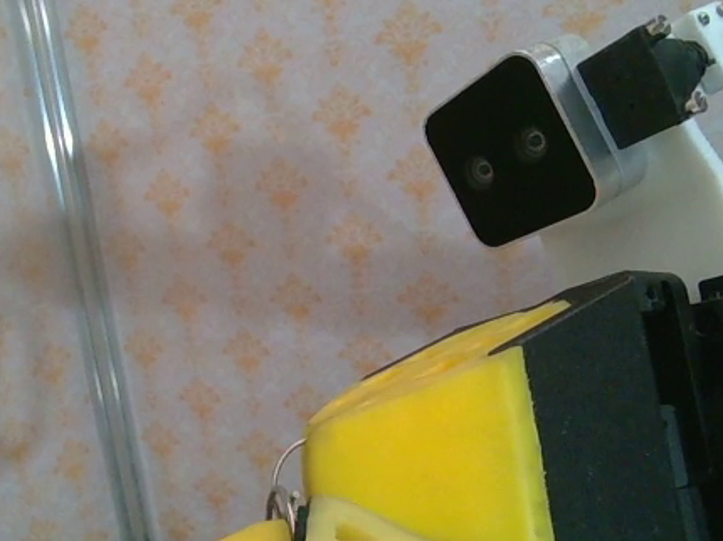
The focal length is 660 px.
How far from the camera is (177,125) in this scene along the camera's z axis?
695 mm

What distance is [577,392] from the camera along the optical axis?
0.371 feet

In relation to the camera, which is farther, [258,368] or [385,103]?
[258,368]

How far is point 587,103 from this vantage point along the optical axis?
160 mm

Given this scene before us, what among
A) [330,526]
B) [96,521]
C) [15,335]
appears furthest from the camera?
[96,521]

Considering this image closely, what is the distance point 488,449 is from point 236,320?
2.123 ft

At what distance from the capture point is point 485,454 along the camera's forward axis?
105 millimetres

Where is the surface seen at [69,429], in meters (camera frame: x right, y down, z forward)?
(-0.351, 0.191, 0.757)

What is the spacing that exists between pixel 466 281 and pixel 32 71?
521 millimetres

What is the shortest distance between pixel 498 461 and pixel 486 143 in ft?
0.308

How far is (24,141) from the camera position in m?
0.699

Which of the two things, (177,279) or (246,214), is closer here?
(246,214)

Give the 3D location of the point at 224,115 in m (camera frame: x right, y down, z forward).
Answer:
(-0.141, -0.160, 0.674)

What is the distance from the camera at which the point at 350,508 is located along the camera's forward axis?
0.082 m

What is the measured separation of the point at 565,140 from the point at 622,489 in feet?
0.265

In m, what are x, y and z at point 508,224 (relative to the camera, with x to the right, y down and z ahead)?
(0.038, -0.012, 0.179)

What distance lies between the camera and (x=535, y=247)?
0.611 m

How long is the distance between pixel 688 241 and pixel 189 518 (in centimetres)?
79.8

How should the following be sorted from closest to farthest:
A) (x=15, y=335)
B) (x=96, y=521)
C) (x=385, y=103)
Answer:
(x=385, y=103)
(x=15, y=335)
(x=96, y=521)

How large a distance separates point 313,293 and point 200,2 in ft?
1.029

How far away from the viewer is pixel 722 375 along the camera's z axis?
5.59 inches

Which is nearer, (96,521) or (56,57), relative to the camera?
(56,57)

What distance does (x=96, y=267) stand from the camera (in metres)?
0.766
